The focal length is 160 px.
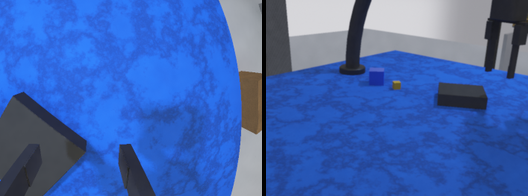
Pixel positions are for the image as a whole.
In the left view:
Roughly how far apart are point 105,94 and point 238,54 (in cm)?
122.6

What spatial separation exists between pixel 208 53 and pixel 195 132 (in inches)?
4.65

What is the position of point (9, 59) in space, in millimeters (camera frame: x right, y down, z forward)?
(-146, -53, 154)

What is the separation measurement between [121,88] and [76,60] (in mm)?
63

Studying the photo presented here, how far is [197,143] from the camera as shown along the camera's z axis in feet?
0.79

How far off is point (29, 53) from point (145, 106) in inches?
6.28

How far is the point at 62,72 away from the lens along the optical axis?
0.573ft

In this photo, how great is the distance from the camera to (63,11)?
16.2 cm

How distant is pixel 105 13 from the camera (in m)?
0.17

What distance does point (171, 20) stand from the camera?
0.20 metres

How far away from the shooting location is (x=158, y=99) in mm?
209

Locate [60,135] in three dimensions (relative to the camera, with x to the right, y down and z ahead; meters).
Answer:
(-0.075, 0.041, 0.155)

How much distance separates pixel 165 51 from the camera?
20.0 centimetres

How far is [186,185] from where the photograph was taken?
0.26 m

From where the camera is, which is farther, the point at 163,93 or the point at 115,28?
the point at 163,93
